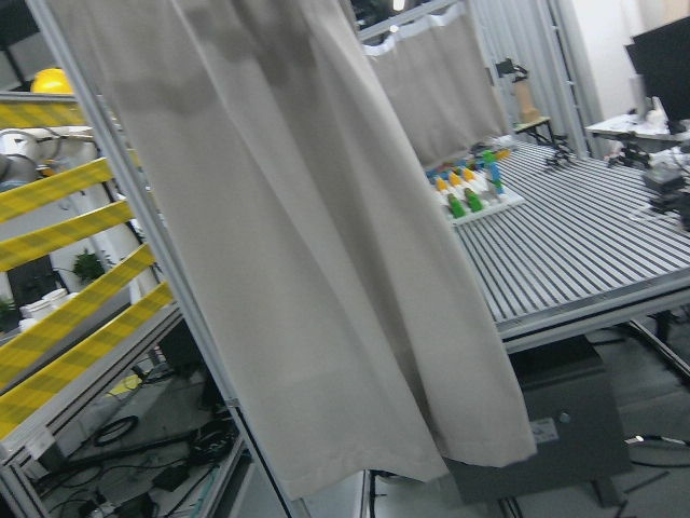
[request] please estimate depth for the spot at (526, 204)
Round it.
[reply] 64 in
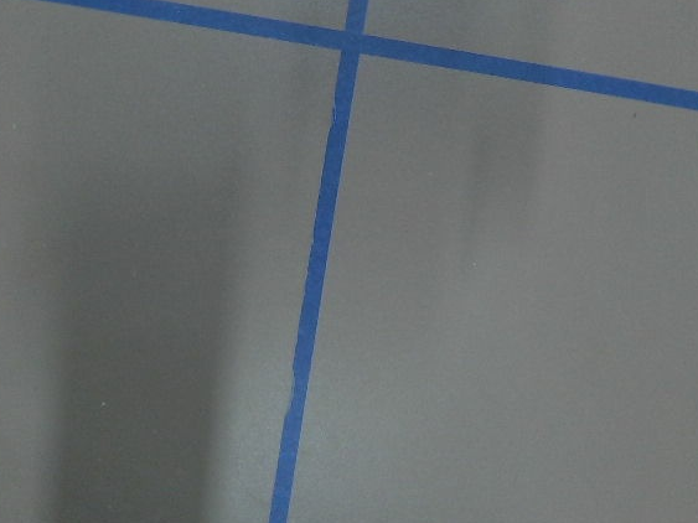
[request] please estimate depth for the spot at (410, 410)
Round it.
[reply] 13 in
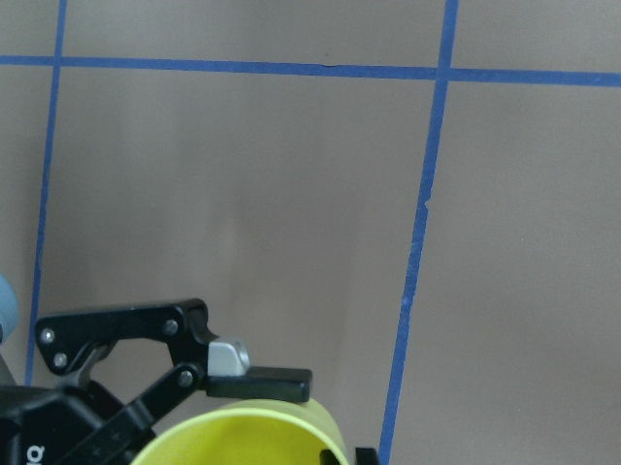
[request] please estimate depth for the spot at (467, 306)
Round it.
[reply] 14 in
